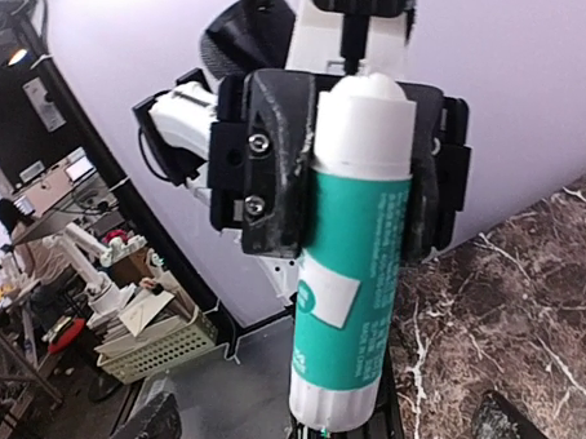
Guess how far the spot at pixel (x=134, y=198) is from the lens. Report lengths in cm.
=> 71.9 cm.
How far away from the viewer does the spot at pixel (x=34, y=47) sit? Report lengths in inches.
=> 24.2 in.
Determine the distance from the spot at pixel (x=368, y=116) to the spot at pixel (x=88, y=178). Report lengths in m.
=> 0.908 m.
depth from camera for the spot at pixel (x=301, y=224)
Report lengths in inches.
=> 3.6 in.
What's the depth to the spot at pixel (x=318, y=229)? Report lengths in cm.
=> 9.1 cm.
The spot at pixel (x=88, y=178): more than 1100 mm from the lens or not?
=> No.
